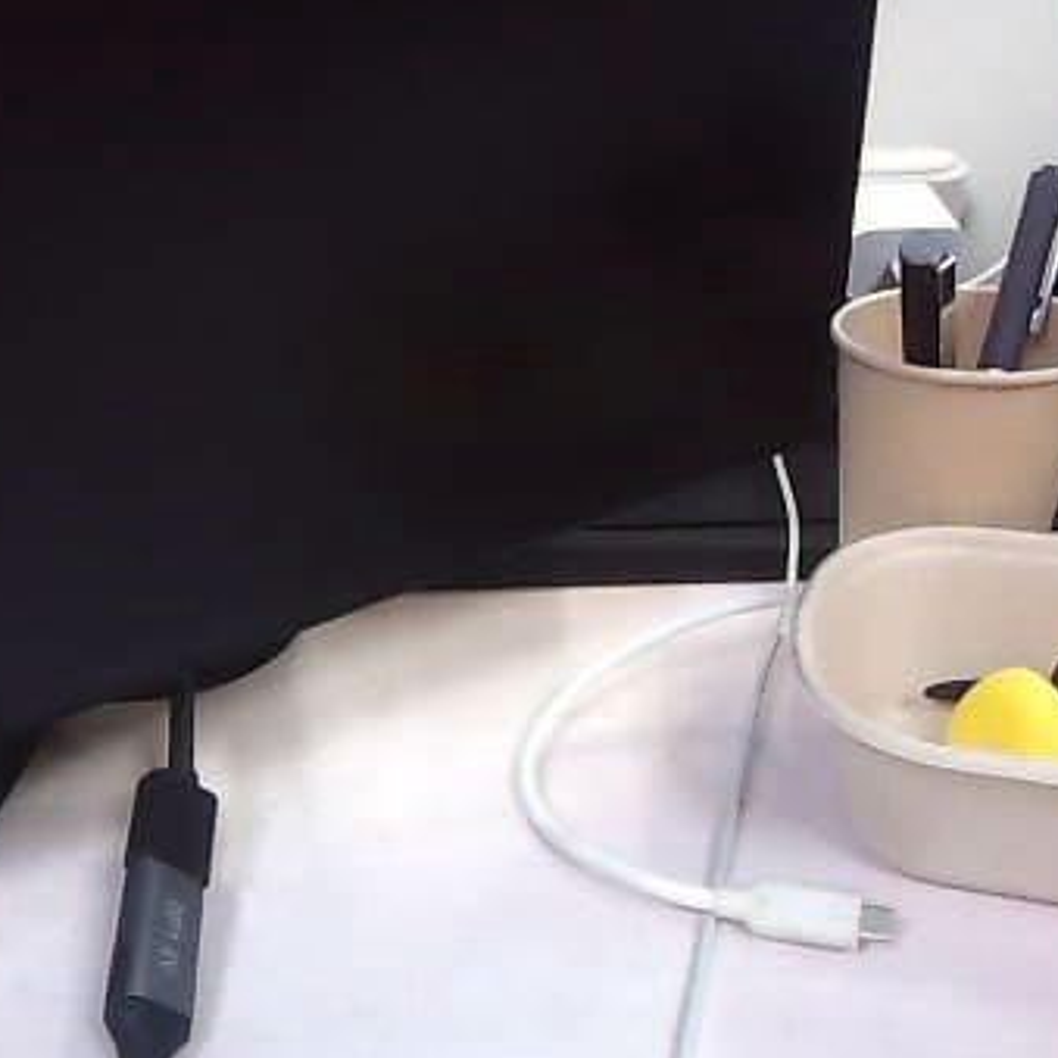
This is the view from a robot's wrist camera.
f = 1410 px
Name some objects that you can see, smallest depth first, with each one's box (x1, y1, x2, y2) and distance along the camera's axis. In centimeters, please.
white charging cable: [515, 456, 893, 949]; 32.2 cm
black pen: [899, 234, 955, 368]; 34.9 cm

